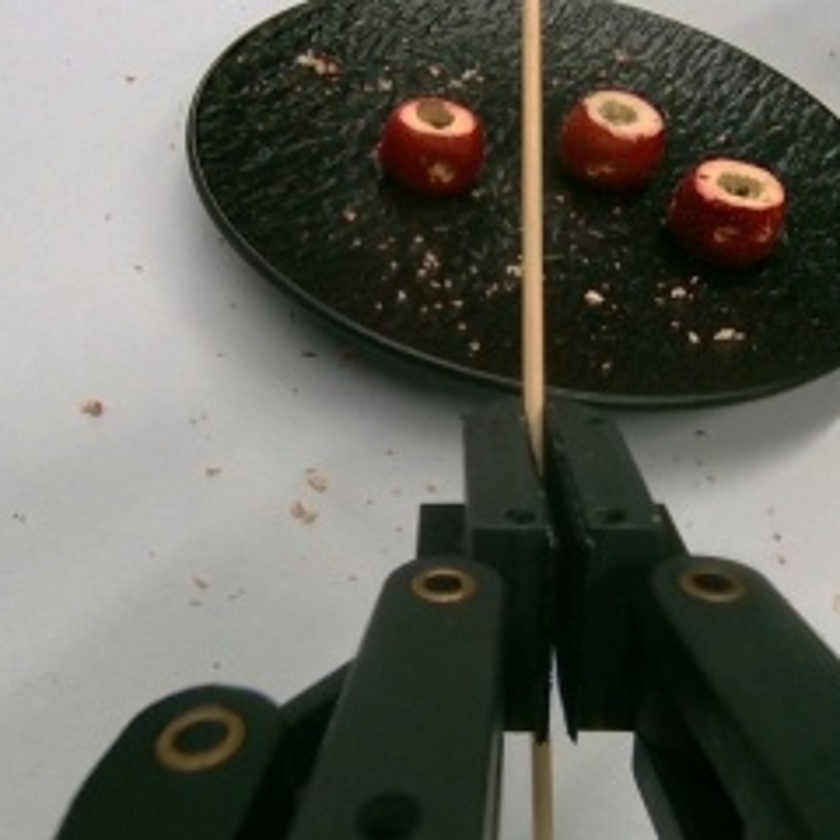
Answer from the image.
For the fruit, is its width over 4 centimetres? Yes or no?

no

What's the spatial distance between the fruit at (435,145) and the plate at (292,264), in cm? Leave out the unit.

6.1

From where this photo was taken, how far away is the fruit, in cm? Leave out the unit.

20.9

